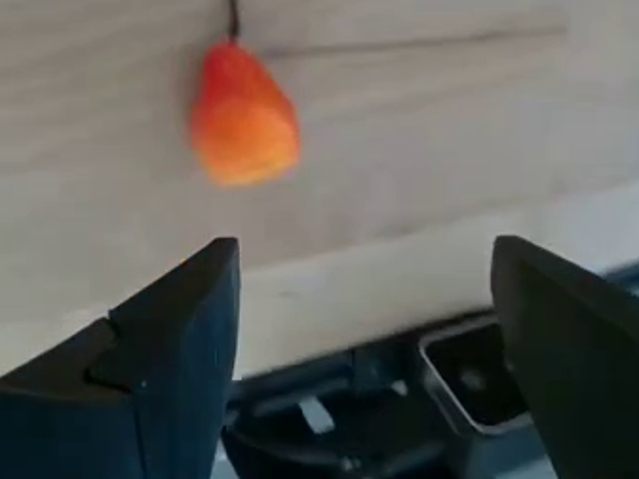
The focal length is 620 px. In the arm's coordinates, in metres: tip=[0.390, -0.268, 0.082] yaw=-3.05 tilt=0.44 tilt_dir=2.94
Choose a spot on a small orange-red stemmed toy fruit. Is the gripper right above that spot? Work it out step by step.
Small orange-red stemmed toy fruit: at (246, 124)
Where the gripper would land: (251, 128)
Error right in the image ≈ -0.001 m
Error up in the image ≈ 0.001 m
Image right, in the arm's axes = (cos(yaw), sin(yaw)) = (cos(-3.05), sin(-3.05)) = (-0.996, -0.091)
Image up, in the arm's axes = (-sin(yaw), cos(yaw)) = (0.091, -0.996)
Move = error right × image right + error up × image up = -0.001 × (-0.996, -0.091) + 0.001 × (0.091, -0.996) = (0.001, -0.001) m
Goal = tip + move = (0.390, -0.268) + (0.001, -0.001) = (0.391, -0.269) m
Length of the move = √(0.001² + (-0.001)²) = 0.001 m
Lined up (within 0.02 m)? 0.001 < 0.02, so yes
